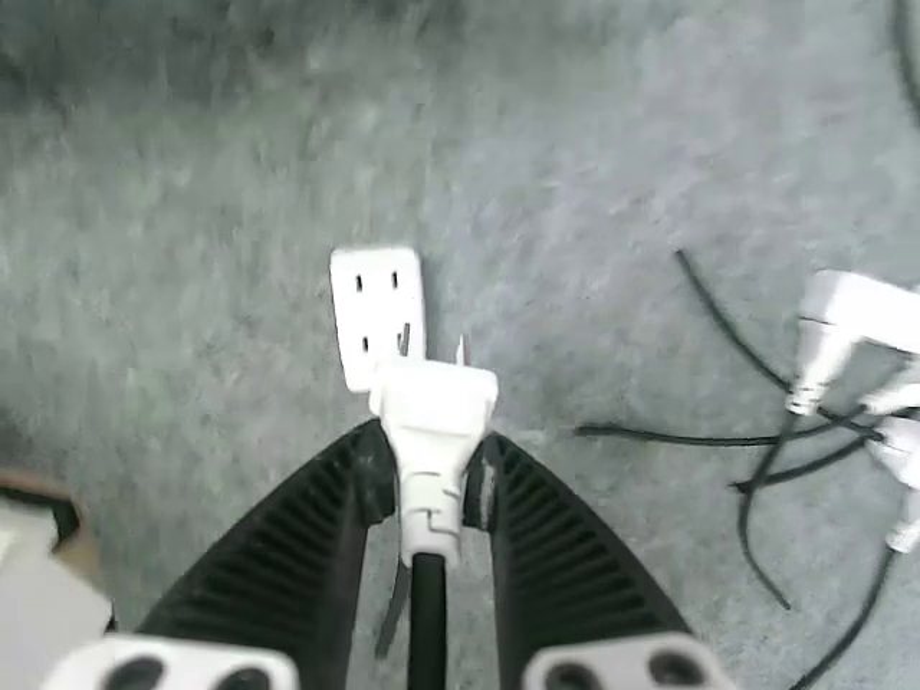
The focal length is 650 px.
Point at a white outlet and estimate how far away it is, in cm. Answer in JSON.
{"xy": [378, 298], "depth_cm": 21.9}
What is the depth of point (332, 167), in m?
0.22
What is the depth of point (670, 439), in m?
0.27
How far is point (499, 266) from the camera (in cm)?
24.3
